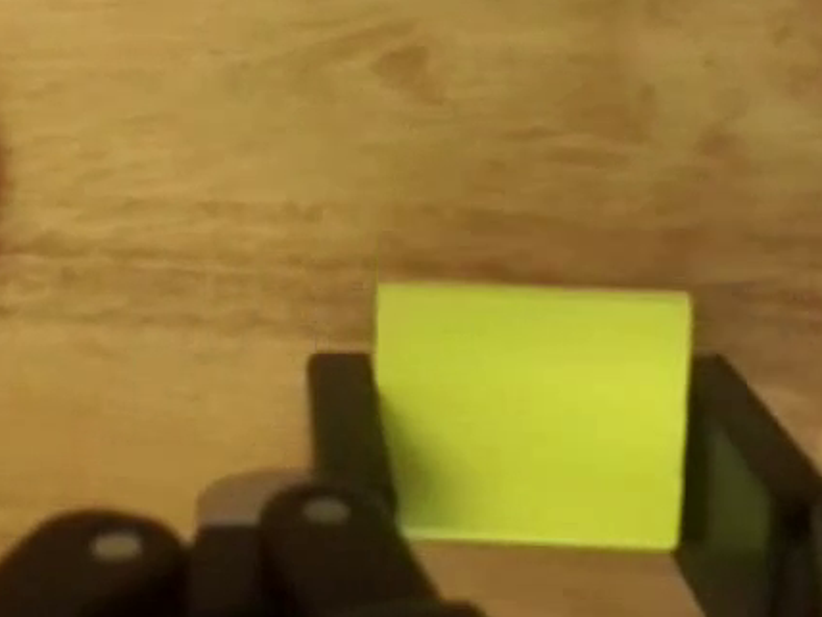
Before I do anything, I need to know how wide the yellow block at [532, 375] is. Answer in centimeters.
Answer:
About 3.3cm
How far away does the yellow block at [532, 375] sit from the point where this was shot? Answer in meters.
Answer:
About 0.155m
